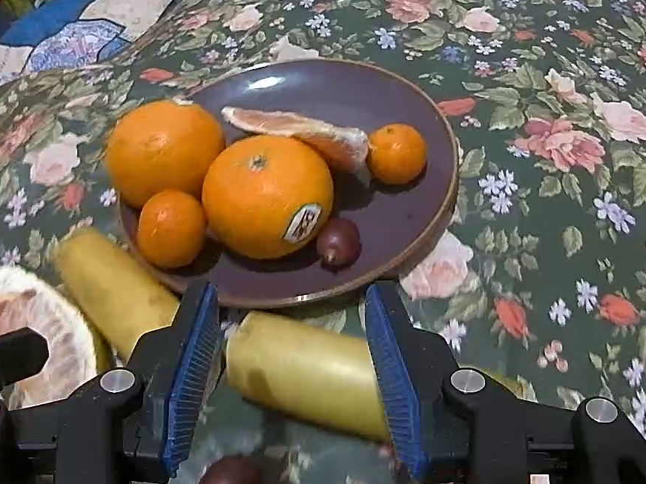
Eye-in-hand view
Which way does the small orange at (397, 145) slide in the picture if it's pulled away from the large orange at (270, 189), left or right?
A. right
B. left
A. right
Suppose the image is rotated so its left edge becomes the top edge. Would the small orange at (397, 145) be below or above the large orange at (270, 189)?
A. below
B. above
A. below
